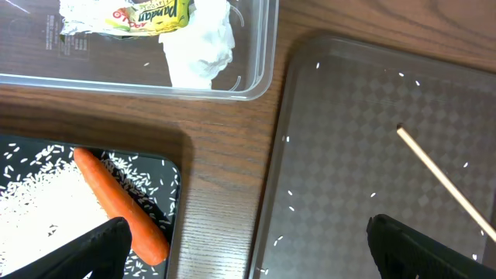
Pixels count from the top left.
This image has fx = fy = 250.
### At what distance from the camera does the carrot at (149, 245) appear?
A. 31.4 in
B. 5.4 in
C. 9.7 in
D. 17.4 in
C

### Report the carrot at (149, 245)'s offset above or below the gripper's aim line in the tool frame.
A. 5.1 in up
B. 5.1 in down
B

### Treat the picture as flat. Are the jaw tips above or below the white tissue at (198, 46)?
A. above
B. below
B

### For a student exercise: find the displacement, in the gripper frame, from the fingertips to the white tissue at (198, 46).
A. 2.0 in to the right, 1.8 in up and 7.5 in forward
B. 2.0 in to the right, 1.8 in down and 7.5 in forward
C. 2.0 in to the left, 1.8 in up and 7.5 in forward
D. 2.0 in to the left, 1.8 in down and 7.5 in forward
C

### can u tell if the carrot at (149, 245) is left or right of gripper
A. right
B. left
B

